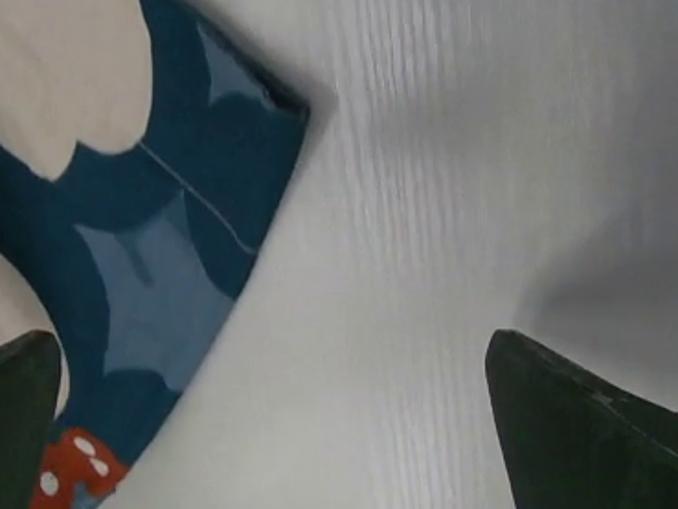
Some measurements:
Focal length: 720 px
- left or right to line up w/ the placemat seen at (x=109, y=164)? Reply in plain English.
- To line up with the placemat seen at (x=109, y=164), the gripper must shift left.
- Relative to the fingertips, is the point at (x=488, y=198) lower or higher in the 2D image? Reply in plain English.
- The point at (x=488, y=198) is higher in the 2D image.
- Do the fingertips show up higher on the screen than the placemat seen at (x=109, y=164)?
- No.
